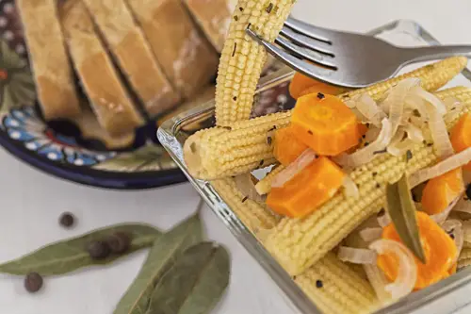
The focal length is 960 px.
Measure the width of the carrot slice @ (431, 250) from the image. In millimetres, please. 23 millimetres.
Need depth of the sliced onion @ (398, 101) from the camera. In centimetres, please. 29.6 centimetres.
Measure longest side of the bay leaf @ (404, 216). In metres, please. 0.024 metres.
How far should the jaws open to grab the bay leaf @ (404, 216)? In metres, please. 0.007 metres.
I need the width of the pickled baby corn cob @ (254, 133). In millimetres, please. 14 millimetres.
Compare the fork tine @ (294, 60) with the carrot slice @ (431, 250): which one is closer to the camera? The carrot slice.
